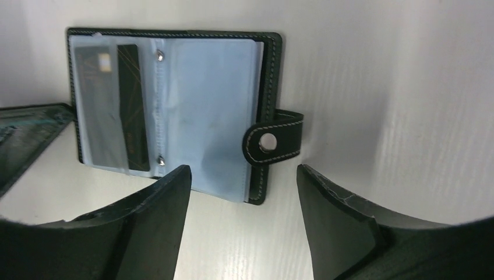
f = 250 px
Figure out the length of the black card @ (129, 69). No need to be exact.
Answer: 0.09m
